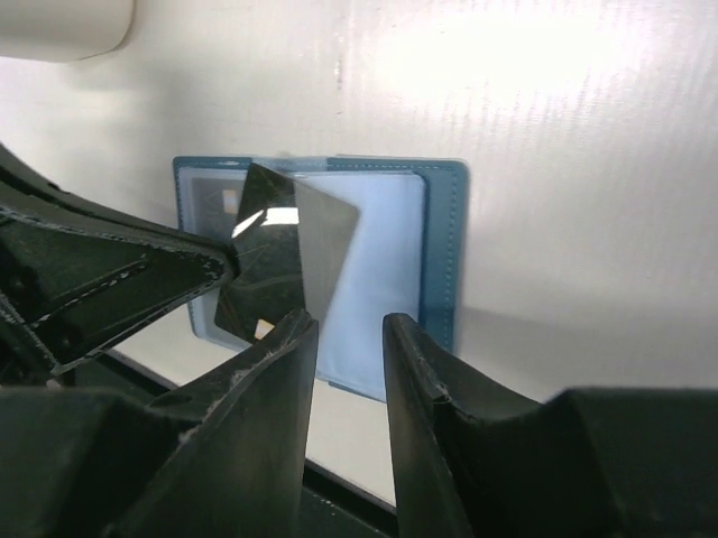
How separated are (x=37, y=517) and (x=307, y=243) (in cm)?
15.6

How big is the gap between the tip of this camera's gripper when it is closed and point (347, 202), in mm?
51

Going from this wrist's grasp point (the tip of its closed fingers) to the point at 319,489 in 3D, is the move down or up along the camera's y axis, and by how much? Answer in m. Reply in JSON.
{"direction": "down", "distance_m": 0.101}

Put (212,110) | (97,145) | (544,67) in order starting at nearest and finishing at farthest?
(544,67), (212,110), (97,145)

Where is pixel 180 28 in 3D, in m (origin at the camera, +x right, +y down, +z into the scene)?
(-0.084, -0.113, 0.205)

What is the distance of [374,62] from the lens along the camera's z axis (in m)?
0.162

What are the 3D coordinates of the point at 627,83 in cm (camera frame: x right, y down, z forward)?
(7.9, -5.4, 12.7)

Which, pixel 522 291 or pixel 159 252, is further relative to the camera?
pixel 159 252

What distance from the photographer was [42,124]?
0.951 feet

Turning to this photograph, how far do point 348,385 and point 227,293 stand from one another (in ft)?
0.237

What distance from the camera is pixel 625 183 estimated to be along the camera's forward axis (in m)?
0.133

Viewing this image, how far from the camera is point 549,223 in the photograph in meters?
0.146

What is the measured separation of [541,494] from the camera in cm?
3.4

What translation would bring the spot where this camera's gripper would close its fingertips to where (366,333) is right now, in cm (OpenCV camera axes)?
(0.6, 0.9, 3.8)

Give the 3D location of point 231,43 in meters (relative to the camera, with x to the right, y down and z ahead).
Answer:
(-0.055, -0.099, 0.192)

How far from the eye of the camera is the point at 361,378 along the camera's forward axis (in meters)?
0.198

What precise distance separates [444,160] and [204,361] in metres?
0.180

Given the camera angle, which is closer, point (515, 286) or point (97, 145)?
point (515, 286)

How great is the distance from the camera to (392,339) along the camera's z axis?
120 millimetres

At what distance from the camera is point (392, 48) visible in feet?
0.517

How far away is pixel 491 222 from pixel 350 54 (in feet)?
0.272

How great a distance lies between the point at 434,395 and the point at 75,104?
28.9cm

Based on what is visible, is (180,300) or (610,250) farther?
(180,300)

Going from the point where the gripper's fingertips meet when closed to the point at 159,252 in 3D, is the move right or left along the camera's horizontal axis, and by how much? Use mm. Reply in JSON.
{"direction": "left", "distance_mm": 81}

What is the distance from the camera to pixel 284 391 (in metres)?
0.085

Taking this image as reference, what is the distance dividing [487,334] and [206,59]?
173 millimetres

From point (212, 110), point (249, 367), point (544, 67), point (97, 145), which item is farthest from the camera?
point (97, 145)
